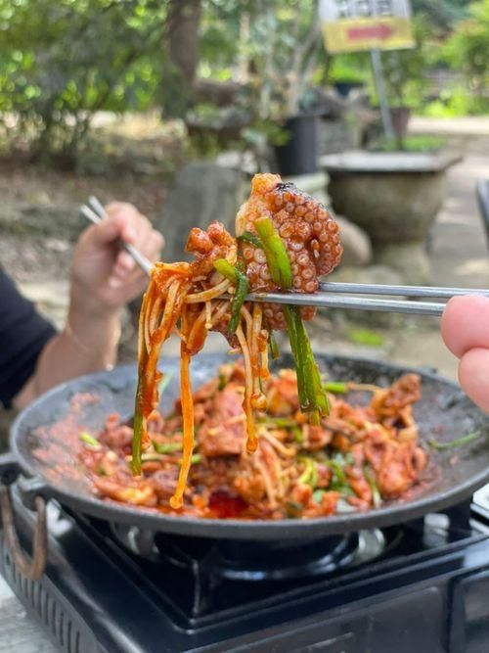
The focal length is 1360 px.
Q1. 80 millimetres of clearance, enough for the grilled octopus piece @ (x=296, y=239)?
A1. Yes

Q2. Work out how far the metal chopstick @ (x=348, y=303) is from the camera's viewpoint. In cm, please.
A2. 49.4 centimetres

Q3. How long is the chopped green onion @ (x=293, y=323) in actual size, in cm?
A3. 8.4 centimetres

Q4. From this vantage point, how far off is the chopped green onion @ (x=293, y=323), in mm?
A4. 547 millimetres

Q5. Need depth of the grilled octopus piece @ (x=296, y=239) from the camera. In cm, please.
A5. 54.3 centimetres

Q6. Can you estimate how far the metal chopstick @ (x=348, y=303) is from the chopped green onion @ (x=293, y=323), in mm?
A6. 57 millimetres

